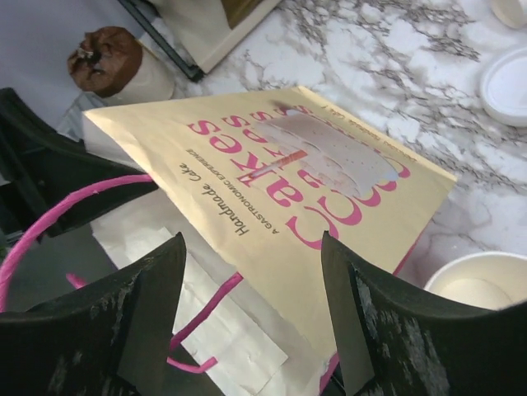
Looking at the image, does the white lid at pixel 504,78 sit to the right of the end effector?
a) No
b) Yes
b) Yes

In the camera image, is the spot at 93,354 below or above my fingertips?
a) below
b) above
a) below

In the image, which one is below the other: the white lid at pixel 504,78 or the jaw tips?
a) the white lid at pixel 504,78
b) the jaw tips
b) the jaw tips

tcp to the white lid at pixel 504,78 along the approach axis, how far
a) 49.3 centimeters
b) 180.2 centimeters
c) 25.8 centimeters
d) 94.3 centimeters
c) 25.8 centimeters

